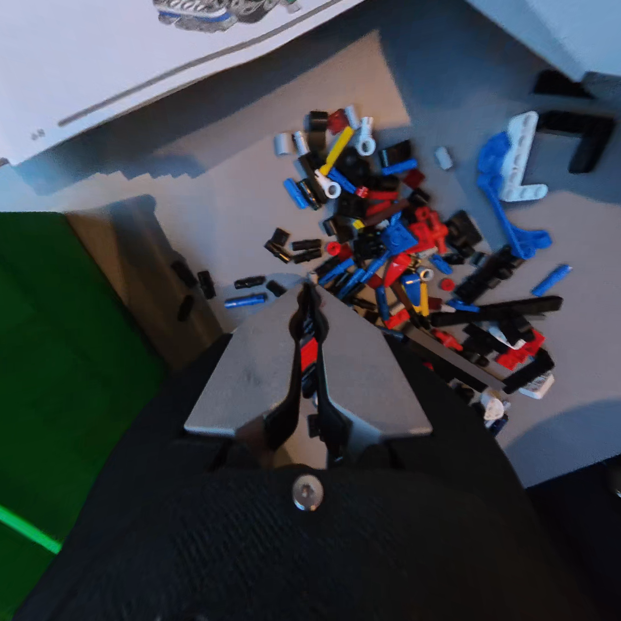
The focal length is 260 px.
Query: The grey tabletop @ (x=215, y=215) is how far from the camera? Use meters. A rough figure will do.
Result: 0.14 meters or so.
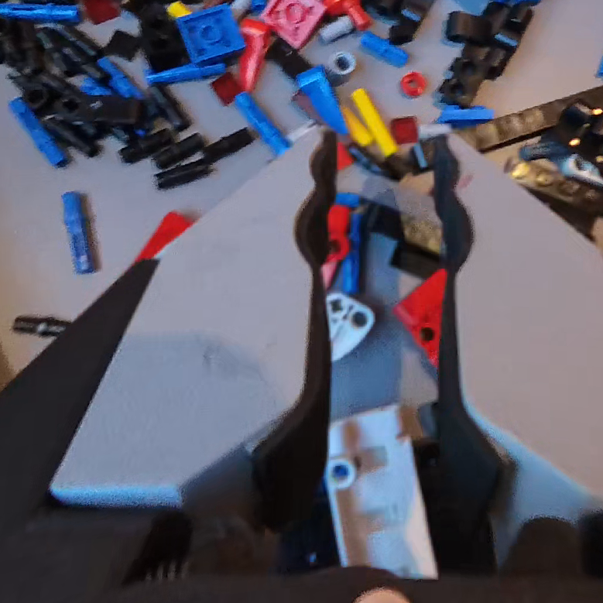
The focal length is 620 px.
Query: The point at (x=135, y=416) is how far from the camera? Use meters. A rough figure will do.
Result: 0.08 meters or so.
